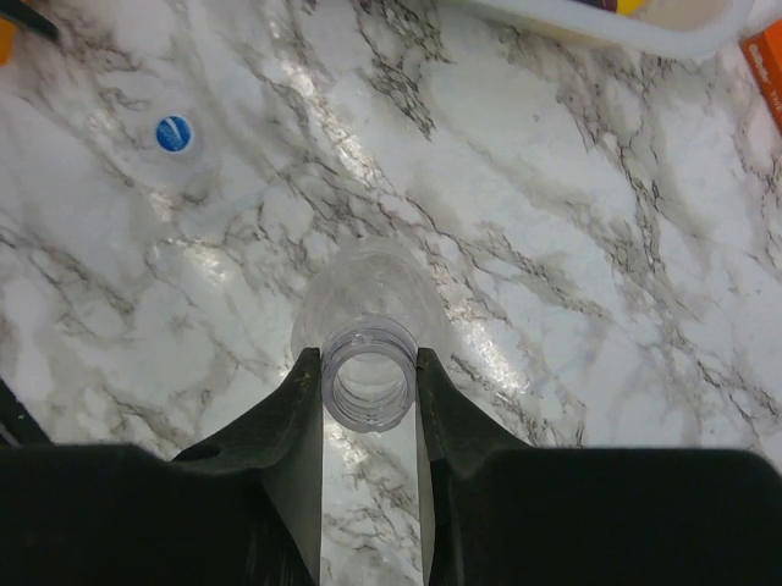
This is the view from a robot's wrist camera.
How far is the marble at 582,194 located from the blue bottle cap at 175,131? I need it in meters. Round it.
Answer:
0.30 meters
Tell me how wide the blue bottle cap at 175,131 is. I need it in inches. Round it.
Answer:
1 inch
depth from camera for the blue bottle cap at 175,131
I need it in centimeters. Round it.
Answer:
33 centimeters
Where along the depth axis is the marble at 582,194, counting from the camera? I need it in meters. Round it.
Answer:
0.37 meters
